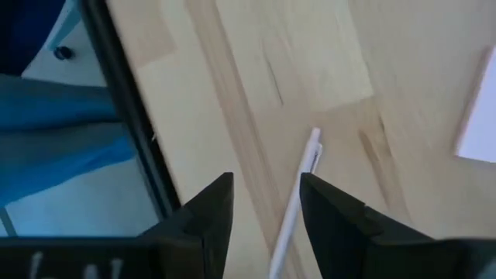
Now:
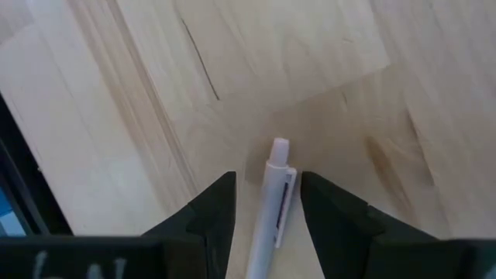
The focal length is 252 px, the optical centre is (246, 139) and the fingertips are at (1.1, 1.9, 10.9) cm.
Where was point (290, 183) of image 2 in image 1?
[318, 152]
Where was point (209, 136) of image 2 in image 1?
[275, 123]
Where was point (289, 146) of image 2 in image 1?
[320, 132]
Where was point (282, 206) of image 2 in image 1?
[312, 166]
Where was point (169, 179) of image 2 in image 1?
[248, 147]
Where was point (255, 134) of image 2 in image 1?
[301, 123]
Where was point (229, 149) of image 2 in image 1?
[286, 130]
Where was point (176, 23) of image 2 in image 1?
[263, 62]
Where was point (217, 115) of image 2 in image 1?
[281, 112]
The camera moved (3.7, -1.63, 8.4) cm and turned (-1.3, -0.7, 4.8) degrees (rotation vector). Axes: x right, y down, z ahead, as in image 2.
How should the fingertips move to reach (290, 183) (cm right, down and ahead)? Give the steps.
Same point in image 1: (318, 152)
Lens distortion: small
Without the rotation = (318, 152) rotated by (1.3, 0.7, -4.8) degrees = (322, 140)
Shift in y = 140 - 183 = -43 px
Pixels from centre = 140 - 139 = 1 px
Depth = (focal length * move down - pixels from centre * move ahead) / shift = (252 * (-1.63) - 1 * 8.4) / (-43) = (-410.76 - 8.4) / (-43) = -419.16 / (-43) = 9.7 cm
Right of the camera = (x - centre x) * depth / focal length = (290 - 246) * 9.7 / 252 = 1.7 cm
Down from the camera = (y - centre y) * depth / focal length = (183 - 139) * 9.7 / 252 = 1.7 cm
Offset = (right, down, depth) - fingertips = (1.7, 1.7, 9.7) - (1.1, 1.9, 10.9) = (0.6, -0.2, -1.2) cm
Between the fingers? yes
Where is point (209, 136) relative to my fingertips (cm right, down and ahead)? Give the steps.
Same point in image 1: (275, 123)
Lens distortion: small
Without the rotation = (275, 123) rotated by (1.3, 0.7, -4.8) degrees = (276, 115)
Shift in x = 276 - 209 = 67 px
Pixels from centre = 276 - 246 = 30 px
Depth = (focal length * move right - pixels from centre * move ahead) / shift = (252 * 3.7 - 30 * 8.4) / 67 = (932.4 - 252) / 67 = 680.4 / 67 = 10.2 cm
Right of the camera = (x - centre x) * depth / focal length = (209 - 246) * 10.2 / 252 = -1.5 cm
Down from the camera = (y - centre y) * depth / focal length = (136 - 139) * 10.2 / 252 = -0.1 cm
Offset = (right, down, depth) - fingertips = (-1.5, -0.1, 10.2) - (1.1, 1.9, 10.9) = (-2.6, -2.0, -0.7) cm
Between the fingers? no
